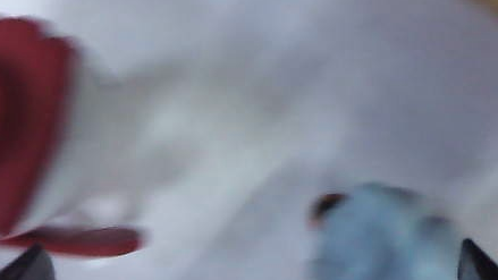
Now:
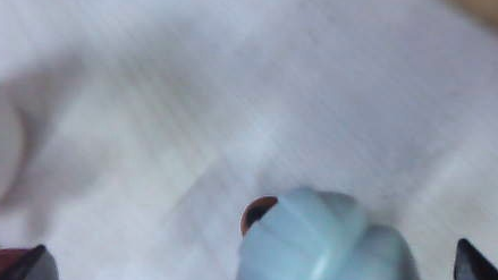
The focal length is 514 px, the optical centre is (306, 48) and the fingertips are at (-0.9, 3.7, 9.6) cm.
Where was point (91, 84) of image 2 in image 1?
[184, 89]
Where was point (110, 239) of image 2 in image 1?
[194, 223]
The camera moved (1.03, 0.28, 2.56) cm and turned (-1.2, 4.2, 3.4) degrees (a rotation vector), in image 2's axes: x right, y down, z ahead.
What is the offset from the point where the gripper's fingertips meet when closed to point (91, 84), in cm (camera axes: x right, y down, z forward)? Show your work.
Same point in image 1: (184, 89)
Lens distortion: small
With the camera's turn undone = (184, 89) rotated by (1.2, -4.2, -3.4) degrees = (146, 87)
Parallax in x = 146 − 91 = 55 px
Pixels from centre = 146 − 306 = -160 px
Depth = (focal length × move right − pixels from centre × move ahead) ÷ parallax = (514 × 1.03 − (-160) × 2.56) ÷ 55 = (529.42 − (-409.6)) ÷ 55 = 939.02 ÷ 55 = 17.1 cm
Right of the camera = (x − centre x) × depth ÷ focal length = (91 − 306) × 17.1 ÷ 514 = -7.2 cm
Down from the camera = (y − centre y) × depth ÷ focal length = (84 − 48) × 17.1 ÷ 514 = 1.2 cm
Offset = (right, down, depth) − fingertips = (-7.2, 1.2, 17.1) − (-0.9, 3.7, 9.6) = (-6.3, -2.5, 7.5) cm
Would closing now pinch that exact spot? no
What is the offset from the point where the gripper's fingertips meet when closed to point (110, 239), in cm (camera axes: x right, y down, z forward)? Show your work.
Same point in image 1: (194, 223)
Lens distortion: small
With the camera's turn undone = (194, 223) rotated by (1.2, -4.2, -3.4) degrees = (165, 222)
Parallax in x = 165 − 110 = 55 px
Pixels from centre = 165 − 306 = -141 px
Depth = (focal length × move right − pixels from centre × move ahead) ÷ parallax = (514 × 1.03 − (-141) × 2.56) ÷ 55 = (529.42 − (-360.96)) ÷ 55 = 890.38 ÷ 55 = 16.2 cm
Right of the camera = (x − centre x) × depth ÷ focal length = (110 − 306) × 16.2 ÷ 514 = -6.2 cm
Down from the camera = (y − centre y) × depth ÷ focal length = (239 − 48) × 16.2 ÷ 514 = 6.0 cm
Offset = (right, down, depth) − fingertips = (-6.2, 6.0, 16.2) − (-0.9, 3.7, 9.6) = (-5.3, 2.3, 6.6) cm
Would closing now pinch that exact spot? no
